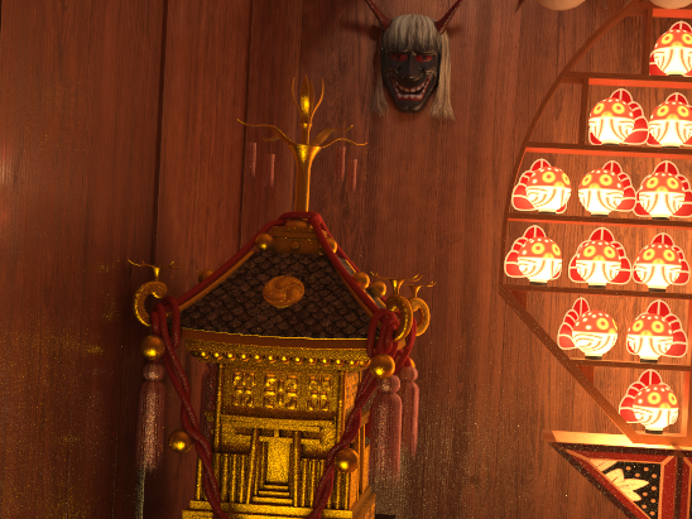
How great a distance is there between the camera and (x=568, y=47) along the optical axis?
13.3ft

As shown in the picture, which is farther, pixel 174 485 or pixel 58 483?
pixel 174 485

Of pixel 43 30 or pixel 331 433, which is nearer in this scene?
pixel 43 30

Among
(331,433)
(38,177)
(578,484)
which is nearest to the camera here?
(38,177)

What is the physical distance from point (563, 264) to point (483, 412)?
0.61 m

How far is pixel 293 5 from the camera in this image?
4.01m

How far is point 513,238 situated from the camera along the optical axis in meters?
4.04

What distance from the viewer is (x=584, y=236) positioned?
13.2 ft

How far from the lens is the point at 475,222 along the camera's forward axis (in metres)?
4.06

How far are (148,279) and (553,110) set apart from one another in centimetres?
202

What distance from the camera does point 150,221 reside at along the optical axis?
2.53 meters

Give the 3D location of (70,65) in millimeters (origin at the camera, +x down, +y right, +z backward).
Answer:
(-341, -484, -2047)

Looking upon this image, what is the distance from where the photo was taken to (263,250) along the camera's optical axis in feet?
8.31

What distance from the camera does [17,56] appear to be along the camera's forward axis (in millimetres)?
1811

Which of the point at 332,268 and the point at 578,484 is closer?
the point at 332,268

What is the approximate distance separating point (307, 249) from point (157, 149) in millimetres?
398

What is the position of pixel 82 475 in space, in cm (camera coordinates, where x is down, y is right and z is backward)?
(42, -50, -217)

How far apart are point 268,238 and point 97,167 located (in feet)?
1.52

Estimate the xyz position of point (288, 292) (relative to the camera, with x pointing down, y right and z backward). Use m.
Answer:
(0.07, -0.12, -2.44)

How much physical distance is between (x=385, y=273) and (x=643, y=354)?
1.09 metres

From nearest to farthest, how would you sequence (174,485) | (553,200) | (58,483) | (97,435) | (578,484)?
1. (58,483)
2. (97,435)
3. (174,485)
4. (553,200)
5. (578,484)

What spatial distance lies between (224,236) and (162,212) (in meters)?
0.61

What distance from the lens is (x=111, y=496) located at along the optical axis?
2.34 meters
